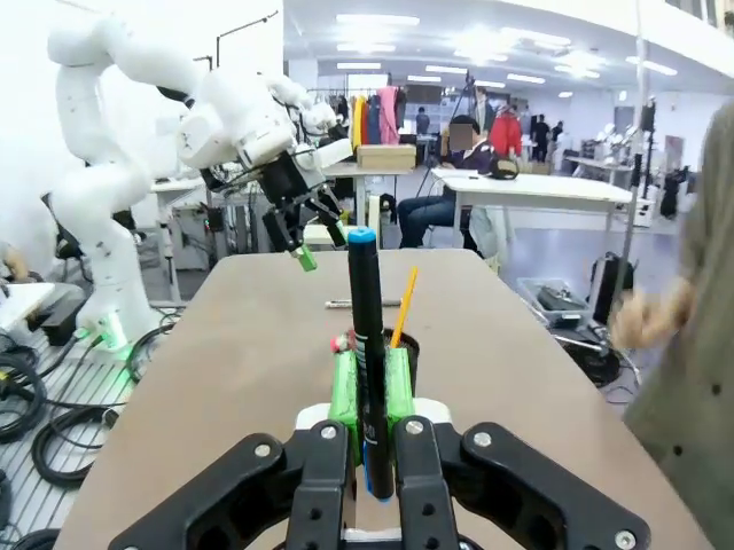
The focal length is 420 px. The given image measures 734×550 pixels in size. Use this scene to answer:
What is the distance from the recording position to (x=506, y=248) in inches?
114.90

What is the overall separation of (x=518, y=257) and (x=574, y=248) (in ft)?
2.700

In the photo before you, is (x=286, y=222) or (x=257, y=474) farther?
(x=286, y=222)

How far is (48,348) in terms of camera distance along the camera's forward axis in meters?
0.741

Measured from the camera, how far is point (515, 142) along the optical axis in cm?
543.5

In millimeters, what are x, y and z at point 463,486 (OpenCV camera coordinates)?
(23, 50, 92)

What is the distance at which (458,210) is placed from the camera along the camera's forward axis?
2.030 meters

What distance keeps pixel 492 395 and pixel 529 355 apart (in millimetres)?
111

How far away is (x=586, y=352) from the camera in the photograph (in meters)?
1.980

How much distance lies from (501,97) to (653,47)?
2451mm

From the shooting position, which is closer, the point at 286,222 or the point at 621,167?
the point at 286,222

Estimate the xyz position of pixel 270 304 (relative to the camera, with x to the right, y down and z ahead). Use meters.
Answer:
(-0.167, 0.035, 0.693)

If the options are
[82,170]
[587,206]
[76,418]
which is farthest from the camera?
[587,206]

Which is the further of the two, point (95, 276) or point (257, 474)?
point (95, 276)

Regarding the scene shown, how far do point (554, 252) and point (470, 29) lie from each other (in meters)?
3.067

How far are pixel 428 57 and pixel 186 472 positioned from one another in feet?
18.861

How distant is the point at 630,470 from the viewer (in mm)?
333

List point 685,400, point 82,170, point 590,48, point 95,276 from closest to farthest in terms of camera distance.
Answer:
point 685,400
point 82,170
point 95,276
point 590,48

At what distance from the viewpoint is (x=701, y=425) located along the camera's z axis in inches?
15.28

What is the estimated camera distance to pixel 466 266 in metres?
0.861

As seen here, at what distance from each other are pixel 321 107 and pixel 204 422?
7.300 ft

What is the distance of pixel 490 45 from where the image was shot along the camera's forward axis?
4.729m

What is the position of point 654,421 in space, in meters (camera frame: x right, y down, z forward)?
(0.429, 0.206, 0.494)
